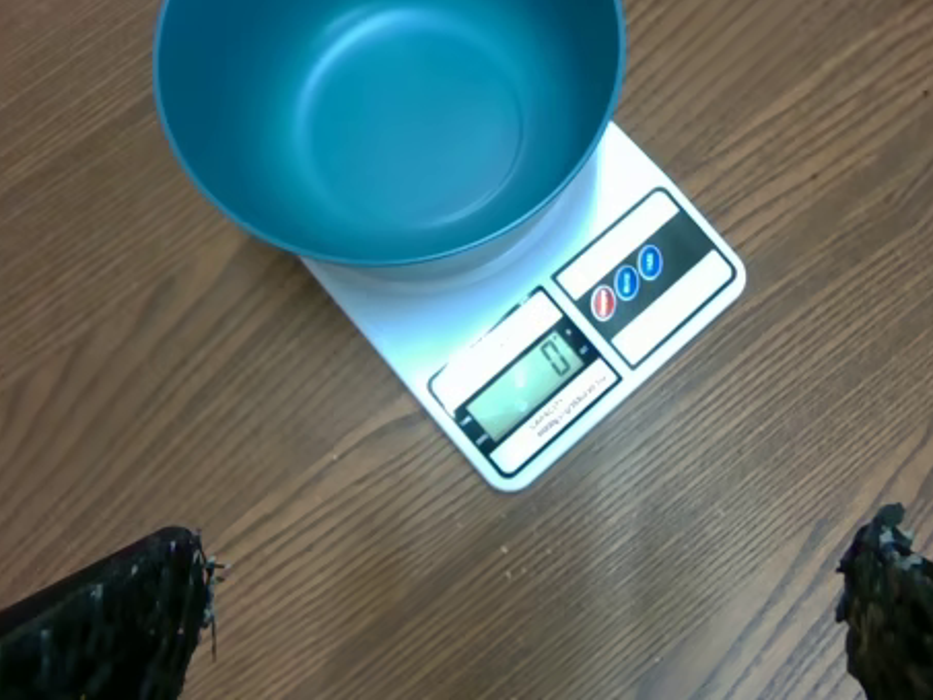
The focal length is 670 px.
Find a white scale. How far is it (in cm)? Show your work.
Location: (520, 338)
Opposite edges: (406, 383), (659, 169)
Size in pixels = √((659 - 406)² + (383 - 169)²) = 331 px
Real size ≈ 15.1 cm
Depth = focal length × real size / size in pixels = 670 × 15.1 / 331 = 30.6 cm
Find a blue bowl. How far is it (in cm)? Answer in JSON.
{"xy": [388, 89], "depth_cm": 30.0}
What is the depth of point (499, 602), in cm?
29.4
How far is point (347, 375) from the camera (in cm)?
31.4
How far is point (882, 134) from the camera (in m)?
0.337
